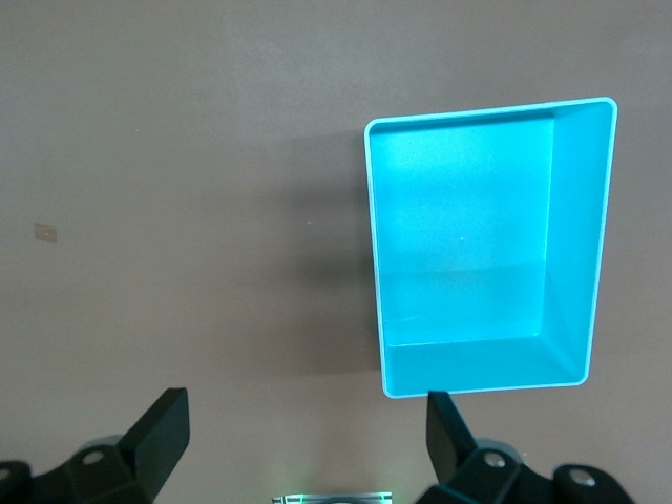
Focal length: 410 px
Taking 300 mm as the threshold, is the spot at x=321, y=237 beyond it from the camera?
Yes.
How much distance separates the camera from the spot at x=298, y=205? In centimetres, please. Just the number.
51.9
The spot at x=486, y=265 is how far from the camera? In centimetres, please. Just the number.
53.6
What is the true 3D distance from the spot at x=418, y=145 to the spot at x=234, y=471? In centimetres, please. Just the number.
57.4
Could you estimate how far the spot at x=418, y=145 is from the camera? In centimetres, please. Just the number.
49.2
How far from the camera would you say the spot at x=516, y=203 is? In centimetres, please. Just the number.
51.1
